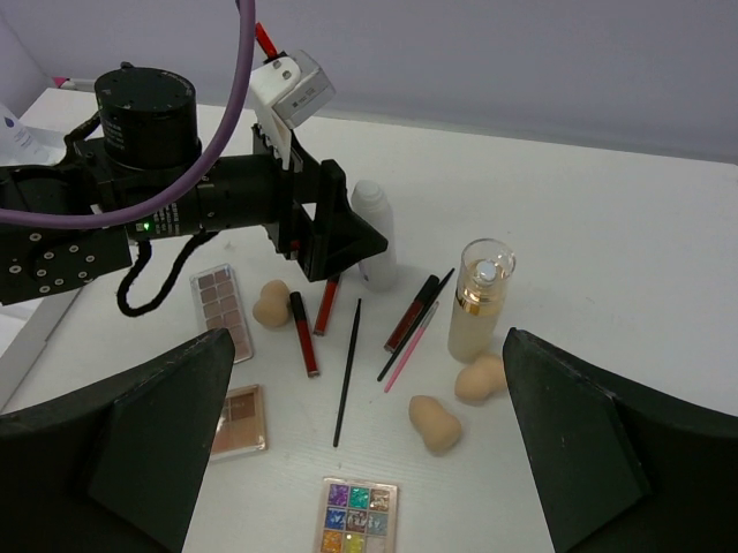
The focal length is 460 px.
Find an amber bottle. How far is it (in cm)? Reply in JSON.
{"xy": [479, 300], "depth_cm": 36.7}
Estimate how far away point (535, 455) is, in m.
0.120
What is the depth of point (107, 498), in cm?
8.0
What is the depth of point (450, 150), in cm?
63.3
